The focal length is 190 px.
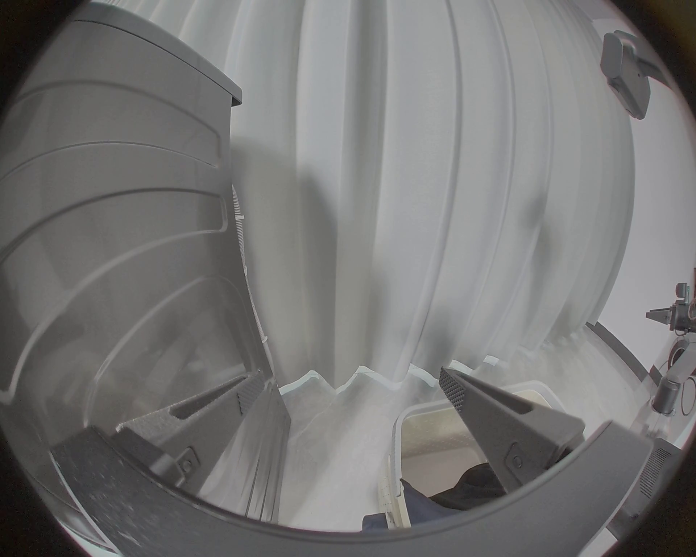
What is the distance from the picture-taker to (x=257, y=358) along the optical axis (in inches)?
12.77

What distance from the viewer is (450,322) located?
57.1cm

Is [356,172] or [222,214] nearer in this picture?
[222,214]

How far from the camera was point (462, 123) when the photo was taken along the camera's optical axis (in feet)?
1.18

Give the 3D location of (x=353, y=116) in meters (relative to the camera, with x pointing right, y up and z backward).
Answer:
(0.012, 0.319, -0.302)

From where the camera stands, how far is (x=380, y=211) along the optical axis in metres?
0.47

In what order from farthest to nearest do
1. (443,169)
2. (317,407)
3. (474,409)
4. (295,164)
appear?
(317,407) > (295,164) > (443,169) > (474,409)

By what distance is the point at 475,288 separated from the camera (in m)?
0.49

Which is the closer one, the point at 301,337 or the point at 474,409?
the point at 474,409

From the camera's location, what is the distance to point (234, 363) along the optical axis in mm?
240

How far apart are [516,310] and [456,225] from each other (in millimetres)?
515

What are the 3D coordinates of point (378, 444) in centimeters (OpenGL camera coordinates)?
(9.7, -51.7, -46.7)

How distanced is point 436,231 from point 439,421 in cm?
41.4

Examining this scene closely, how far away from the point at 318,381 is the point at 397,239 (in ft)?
1.95

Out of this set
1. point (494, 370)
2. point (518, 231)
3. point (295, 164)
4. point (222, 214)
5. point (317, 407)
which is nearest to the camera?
point (222, 214)

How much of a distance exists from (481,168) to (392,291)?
41.8cm

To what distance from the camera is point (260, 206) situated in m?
0.38

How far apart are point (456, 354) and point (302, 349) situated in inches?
25.41

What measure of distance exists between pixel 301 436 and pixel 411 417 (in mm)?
414

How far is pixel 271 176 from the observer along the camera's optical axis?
36.7 centimetres

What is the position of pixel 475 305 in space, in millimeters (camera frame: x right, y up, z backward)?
(386, -82, -504)

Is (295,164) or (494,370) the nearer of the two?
(295,164)

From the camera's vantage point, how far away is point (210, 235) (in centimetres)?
19.4
